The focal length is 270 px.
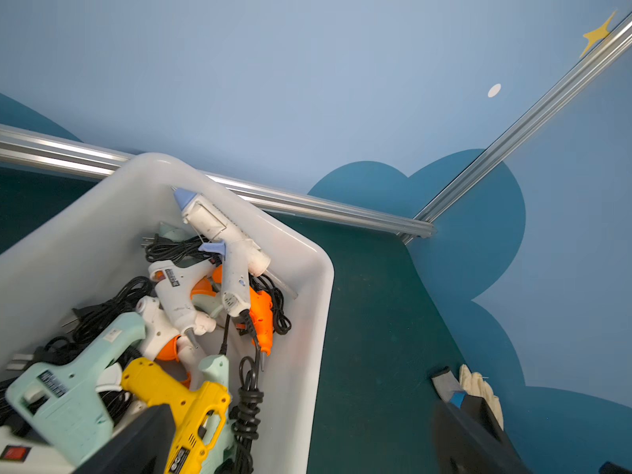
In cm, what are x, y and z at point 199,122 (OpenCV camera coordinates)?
(-18.5, -16.6, 42.2)

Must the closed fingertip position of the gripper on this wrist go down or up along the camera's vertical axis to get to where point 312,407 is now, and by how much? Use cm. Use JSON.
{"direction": "down", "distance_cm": 11.0}

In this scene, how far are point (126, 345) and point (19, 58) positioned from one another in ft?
1.05

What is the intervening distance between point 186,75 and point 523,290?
77.2 cm

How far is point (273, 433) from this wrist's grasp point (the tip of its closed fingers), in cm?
23.5

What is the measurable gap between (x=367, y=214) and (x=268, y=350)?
43.7 cm

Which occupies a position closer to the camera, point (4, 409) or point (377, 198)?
point (4, 409)

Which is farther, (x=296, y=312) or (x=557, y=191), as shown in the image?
(x=557, y=191)

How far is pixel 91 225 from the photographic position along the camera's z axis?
0.27 metres

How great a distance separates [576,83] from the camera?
22.85 inches

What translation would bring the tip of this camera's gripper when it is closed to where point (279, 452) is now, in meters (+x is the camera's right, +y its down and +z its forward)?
(-0.032, 0.142, 0.156)

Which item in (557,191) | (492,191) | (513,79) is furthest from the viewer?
(492,191)

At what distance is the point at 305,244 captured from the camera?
41.2 centimetres

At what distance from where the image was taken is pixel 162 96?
37.6cm

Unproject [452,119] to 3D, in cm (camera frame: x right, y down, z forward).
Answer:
(28.4, -22.8, 58.4)

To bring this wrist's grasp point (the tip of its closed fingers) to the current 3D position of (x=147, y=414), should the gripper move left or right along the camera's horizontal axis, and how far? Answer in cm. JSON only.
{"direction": "left", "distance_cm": 4.8}

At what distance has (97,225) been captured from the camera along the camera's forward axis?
28.0cm

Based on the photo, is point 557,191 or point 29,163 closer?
point 29,163

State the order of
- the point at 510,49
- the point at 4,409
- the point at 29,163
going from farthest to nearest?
1. the point at 510,49
2. the point at 29,163
3. the point at 4,409

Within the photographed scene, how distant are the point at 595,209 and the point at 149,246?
2.648 ft

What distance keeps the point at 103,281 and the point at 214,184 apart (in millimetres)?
185

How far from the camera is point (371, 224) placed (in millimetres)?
704

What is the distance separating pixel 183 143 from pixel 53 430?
0.38 metres

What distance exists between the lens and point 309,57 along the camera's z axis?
0.41 m

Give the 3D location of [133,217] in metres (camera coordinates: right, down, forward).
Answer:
(-0.244, -0.023, 0.347)

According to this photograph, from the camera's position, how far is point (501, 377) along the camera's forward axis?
636 mm

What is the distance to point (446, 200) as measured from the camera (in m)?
0.76
